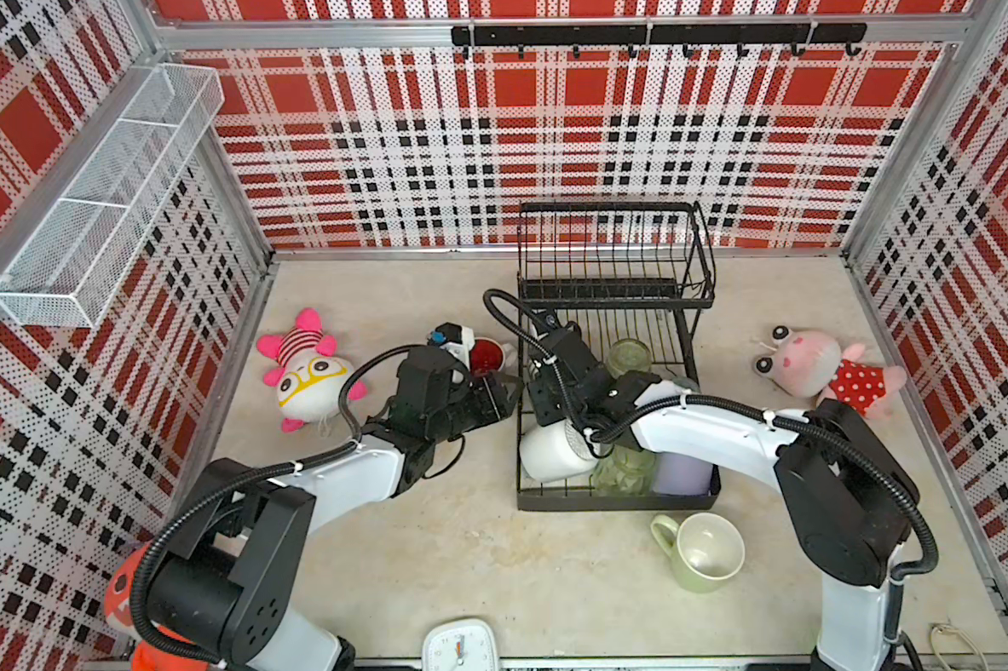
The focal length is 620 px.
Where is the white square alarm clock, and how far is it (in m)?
(459, 658), 0.754 m
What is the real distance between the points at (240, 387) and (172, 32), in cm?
54.9
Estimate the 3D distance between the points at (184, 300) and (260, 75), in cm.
38.1
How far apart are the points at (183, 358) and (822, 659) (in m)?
0.986
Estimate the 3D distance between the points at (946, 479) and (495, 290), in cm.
78.5
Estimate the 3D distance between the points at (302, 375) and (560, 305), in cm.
43.0
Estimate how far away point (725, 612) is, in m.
0.820
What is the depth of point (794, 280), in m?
1.206
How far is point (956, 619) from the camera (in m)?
0.820
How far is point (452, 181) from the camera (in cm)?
116.7
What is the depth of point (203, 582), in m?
0.456
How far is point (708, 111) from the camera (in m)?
1.053
